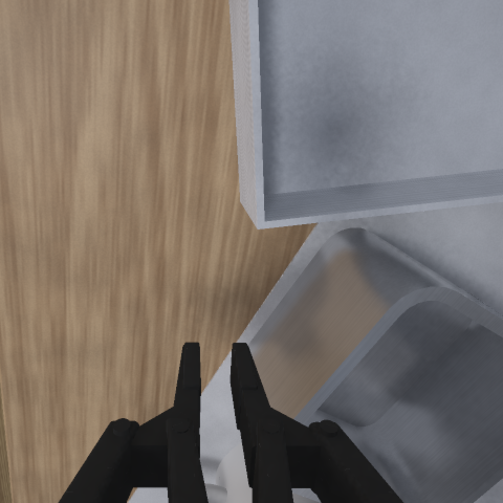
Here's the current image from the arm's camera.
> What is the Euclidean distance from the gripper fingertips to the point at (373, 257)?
8 centimeters
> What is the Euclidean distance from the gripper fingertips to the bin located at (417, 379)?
16 centimeters
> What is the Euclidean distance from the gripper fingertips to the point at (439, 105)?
15 centimeters
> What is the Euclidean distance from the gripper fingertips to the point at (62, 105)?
12 centimeters
